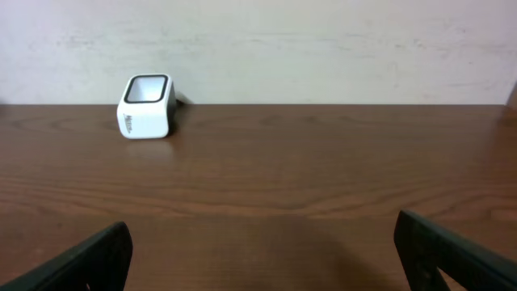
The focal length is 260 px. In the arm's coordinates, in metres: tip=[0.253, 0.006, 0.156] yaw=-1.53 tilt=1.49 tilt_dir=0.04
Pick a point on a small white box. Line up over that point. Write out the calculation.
Small white box: at (147, 105)
Spot straight below the gripper: below the image
Gap right in the image ≈ -0.190 m
Gap up in the image ≈ 0.360 m
Image right, in the arm's axes = (cos(yaw), sin(yaw)) = (cos(-1.53), sin(-1.53)) = (0.041, -0.999)
Image up, in the arm's axes = (-sin(yaw), cos(yaw)) = (0.999, 0.041)
Move = gap right × image right + gap up × image up = -0.190 × (0.041, -0.999) + 0.360 × (0.999, 0.041) = (0.352, 0.205) m
New position = tip + move = (0.253, 0.006) + (0.352, 0.205) = (0.605, 0.211) m
Length of the move = √(0.352² + 0.205²) = 0.407 m
Lined up to begin with (within 0.02 m)? 0.407 ≥ 0.02, so no
